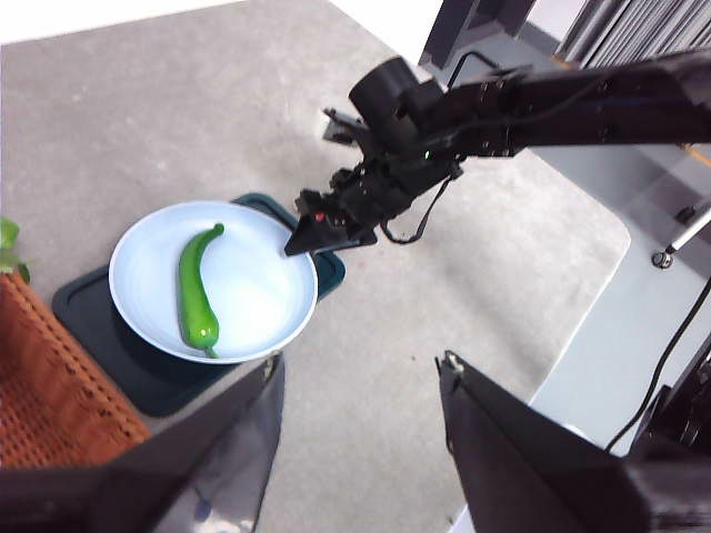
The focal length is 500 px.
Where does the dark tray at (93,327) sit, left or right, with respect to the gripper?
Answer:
Left.
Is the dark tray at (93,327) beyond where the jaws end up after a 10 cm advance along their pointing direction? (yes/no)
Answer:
Yes.
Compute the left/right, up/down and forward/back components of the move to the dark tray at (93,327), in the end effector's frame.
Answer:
Left: 24.9 cm, down: 14.4 cm, forward: 30.3 cm.
